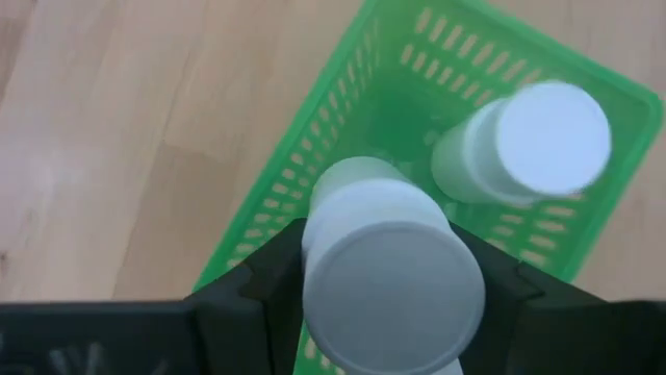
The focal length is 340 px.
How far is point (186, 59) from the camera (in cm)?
19.0
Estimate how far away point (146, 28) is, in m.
0.19
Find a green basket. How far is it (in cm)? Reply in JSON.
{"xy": [433, 56], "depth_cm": 15.3}
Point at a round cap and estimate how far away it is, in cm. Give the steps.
Position in the image: (393, 295)
Edge pixels: (304, 296), (484, 299)
Size in the image = sqrt((484 - 304)**2 + (299 - 296)**2) = 180 px
True size ~ 3.8 cm
Distance = focal length * true size / size in the image = 340 * 3.8 / 180 = 7.2 cm
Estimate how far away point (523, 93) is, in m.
0.11
